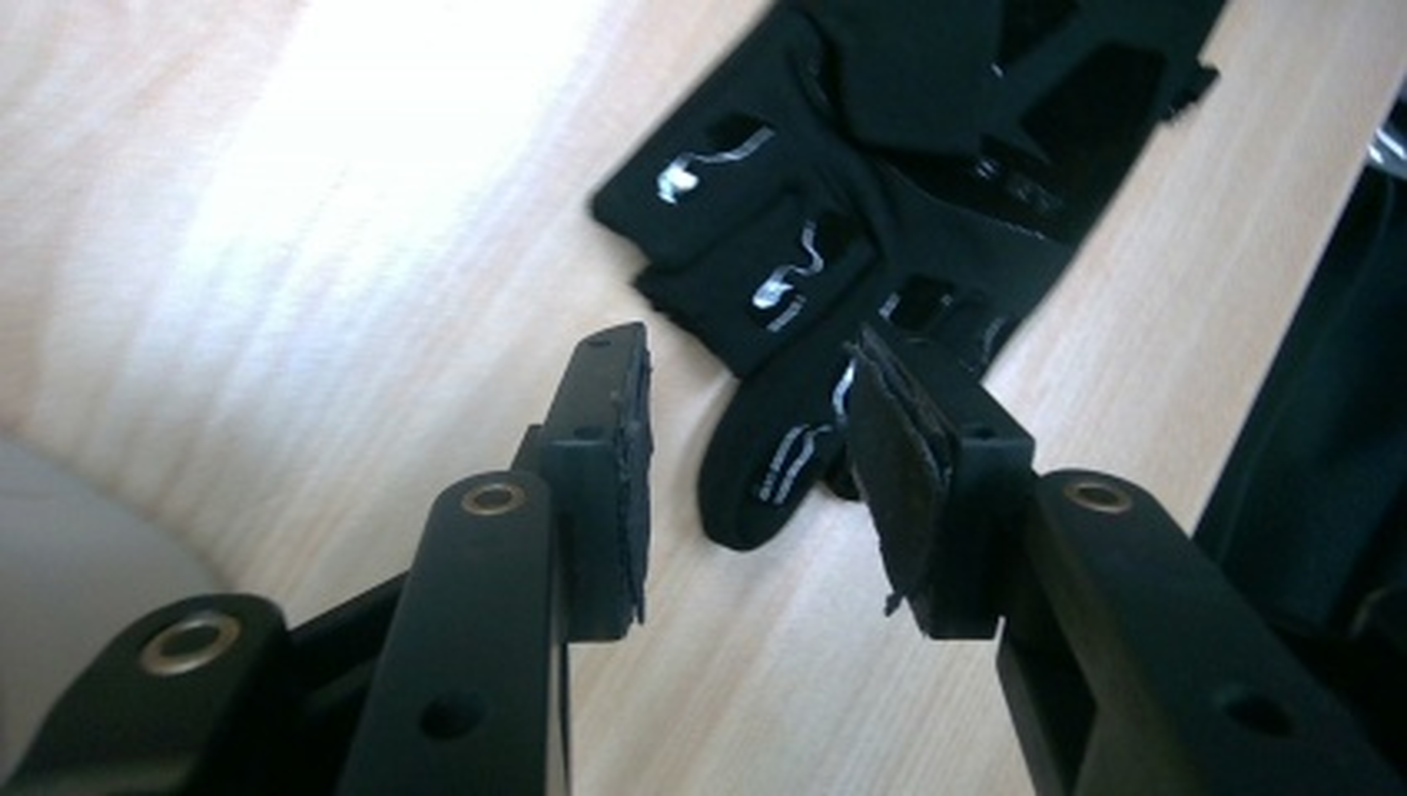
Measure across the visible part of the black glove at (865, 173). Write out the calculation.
Physical size: about 9.1 cm
Endpoints: (737, 51), (1021, 321)
Apparent size = sqrt((1021 - 737)^2 + (321 - 51)^2) = 392 px
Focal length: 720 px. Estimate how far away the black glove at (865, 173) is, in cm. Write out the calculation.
Distance from the camera = focal length * physical size / apparent size = 720 * 9.1 / 392 = 16.7 cm
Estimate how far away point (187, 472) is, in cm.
14.7
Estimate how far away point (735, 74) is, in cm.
16.7
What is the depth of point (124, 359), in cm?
14.8
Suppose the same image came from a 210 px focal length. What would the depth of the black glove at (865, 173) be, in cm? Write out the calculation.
Distance from the camera = focal length * physical size / apparent size = 210 * 9.1 / 392 = 4.9 cm
